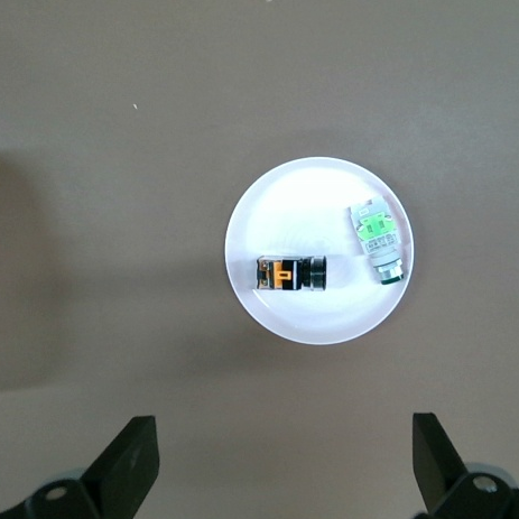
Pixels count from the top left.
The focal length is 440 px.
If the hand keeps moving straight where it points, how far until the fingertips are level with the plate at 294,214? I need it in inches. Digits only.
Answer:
11.1
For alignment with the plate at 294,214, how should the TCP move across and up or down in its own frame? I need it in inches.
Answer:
0.2 left, then 3.0 up
